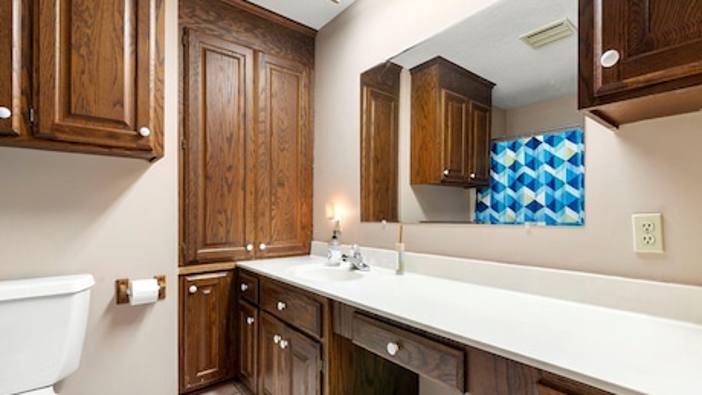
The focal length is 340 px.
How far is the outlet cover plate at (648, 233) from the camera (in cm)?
102.3
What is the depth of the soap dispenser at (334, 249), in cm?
211.5
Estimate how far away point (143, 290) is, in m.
1.731
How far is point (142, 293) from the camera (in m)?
1.733
